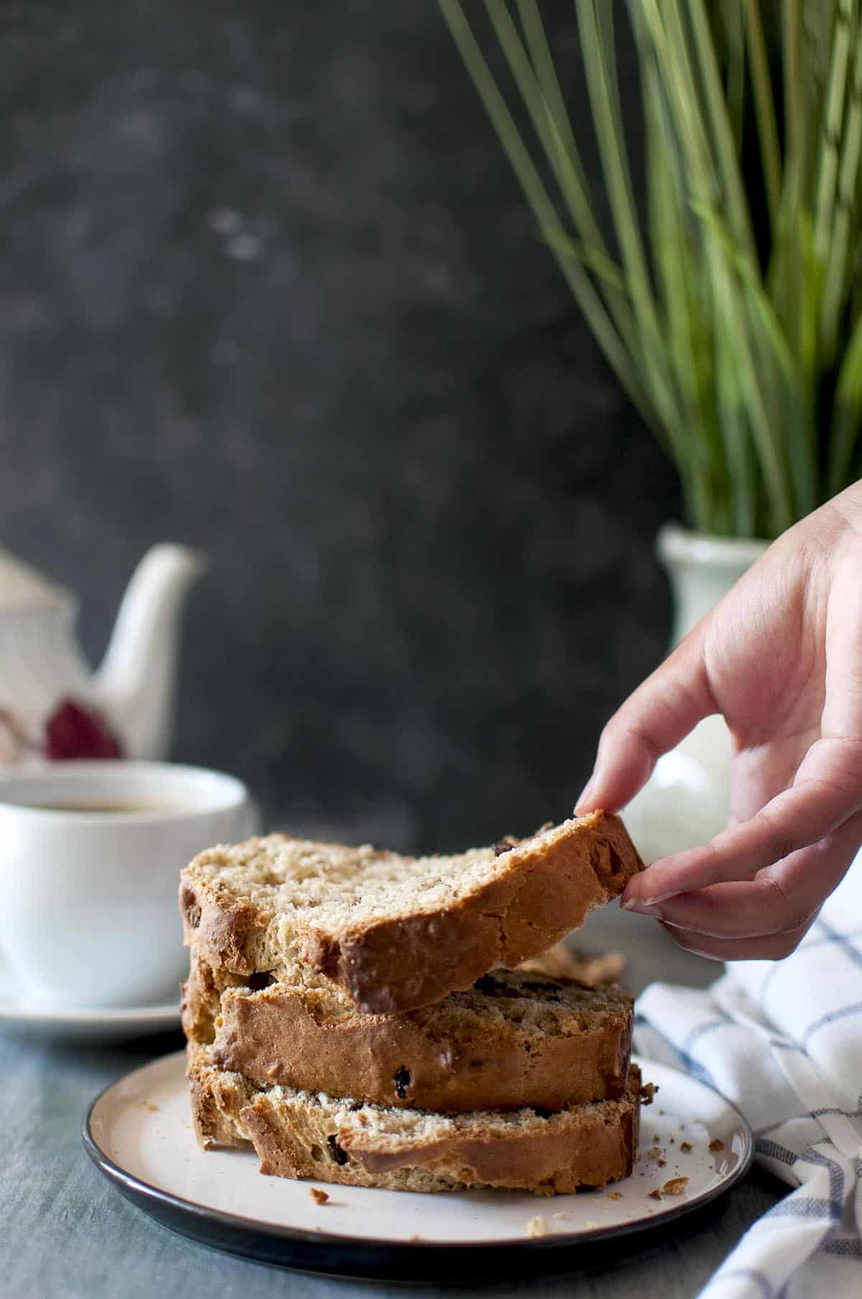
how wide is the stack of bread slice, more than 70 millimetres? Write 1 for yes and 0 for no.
1
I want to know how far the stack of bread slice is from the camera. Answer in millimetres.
517
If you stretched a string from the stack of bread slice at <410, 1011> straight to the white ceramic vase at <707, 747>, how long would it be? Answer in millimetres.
231
